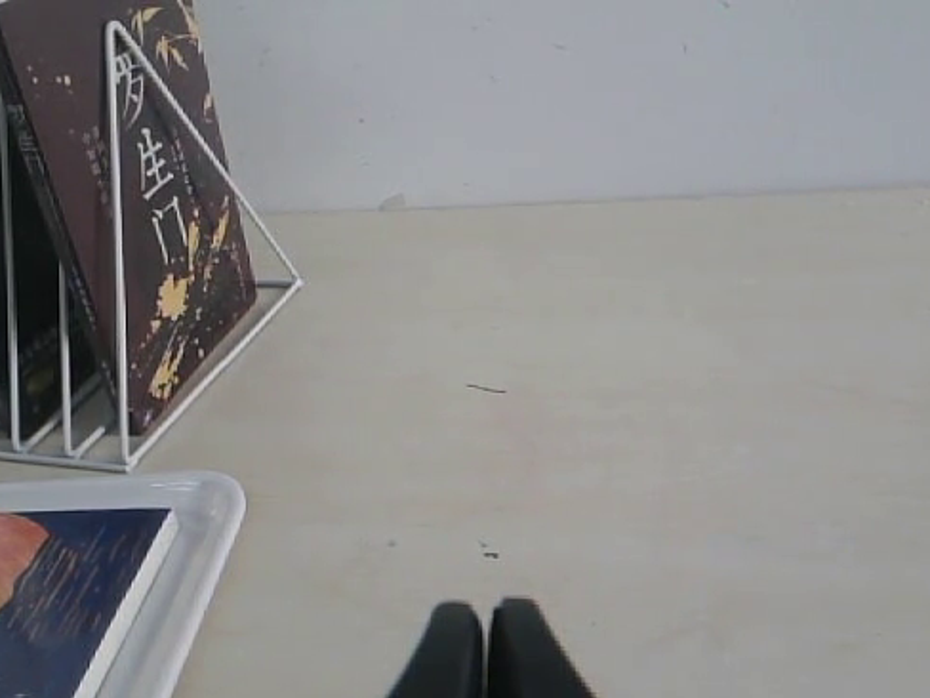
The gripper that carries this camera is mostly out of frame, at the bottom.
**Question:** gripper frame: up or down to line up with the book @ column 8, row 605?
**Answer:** Down.

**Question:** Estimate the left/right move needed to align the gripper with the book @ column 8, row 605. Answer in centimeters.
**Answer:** 18 cm to the left.

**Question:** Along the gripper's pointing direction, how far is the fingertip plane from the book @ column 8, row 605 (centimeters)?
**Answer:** Approx. 21 cm.

